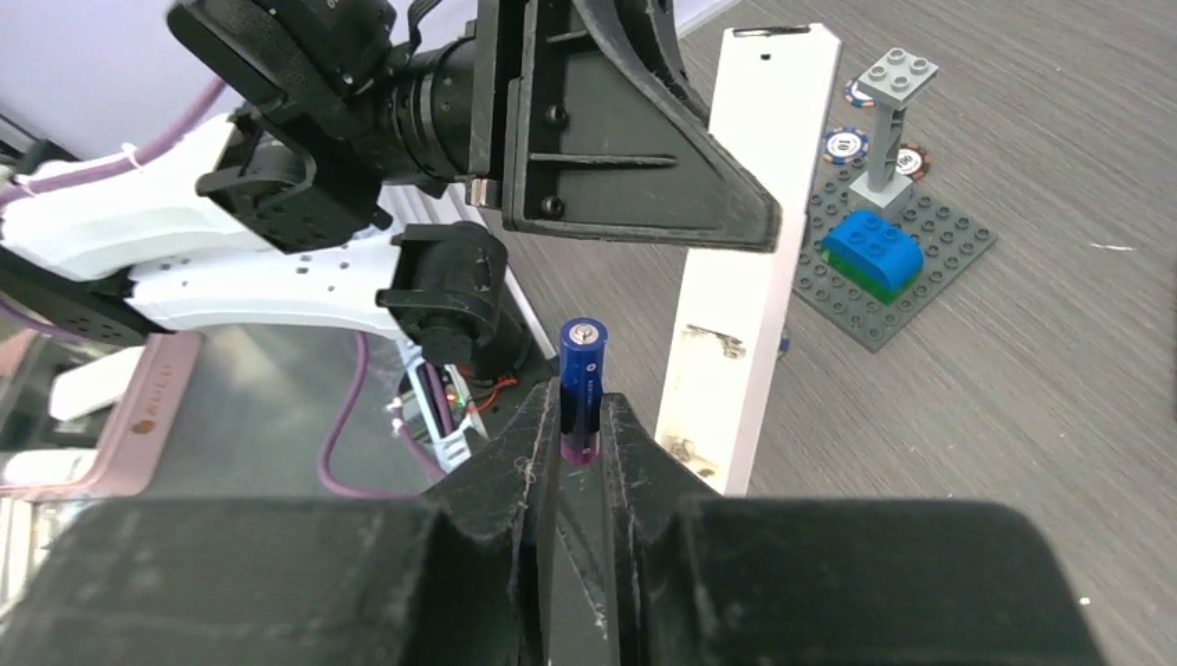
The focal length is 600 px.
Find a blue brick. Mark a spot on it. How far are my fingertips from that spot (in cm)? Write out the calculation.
Where the fingertips would meet: pixel (579, 403), depth ≈ 14.9 cm
Blue brick: pixel (868, 243), depth ≈ 41.6 cm
Ahead = object depth − fingertip depth = 41.6 − 14.9 = 26.7 cm
Right of the fingertips ≈ 19.5 cm
Down from the fingertips ≈ -8.0 cm
Straight-line distance = √(ahead² + right² + down²) = √(26.7² + 19.5² + (-8.0)²) = 34.0 cm
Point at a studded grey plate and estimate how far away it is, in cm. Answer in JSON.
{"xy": [954, 239], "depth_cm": 43.6}
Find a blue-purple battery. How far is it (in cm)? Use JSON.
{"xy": [582, 333], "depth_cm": 13.0}
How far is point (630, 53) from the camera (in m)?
0.188
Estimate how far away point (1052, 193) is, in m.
0.442
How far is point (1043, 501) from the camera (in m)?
0.358
